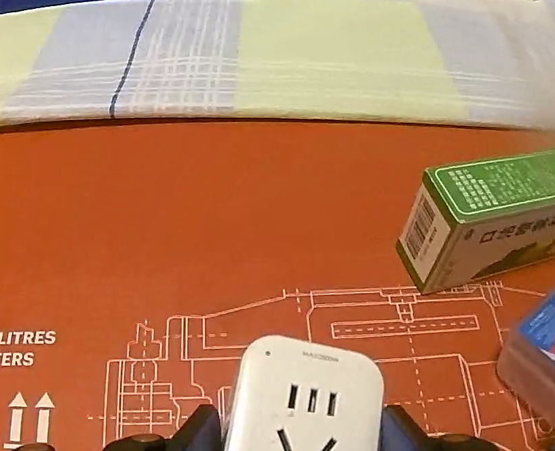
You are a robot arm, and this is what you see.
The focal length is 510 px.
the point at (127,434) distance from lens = 18.3 centimeters
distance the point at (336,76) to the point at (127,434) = 24.3 centimeters
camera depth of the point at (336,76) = 31.7 centimeters
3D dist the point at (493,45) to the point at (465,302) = 24.0 centimeters
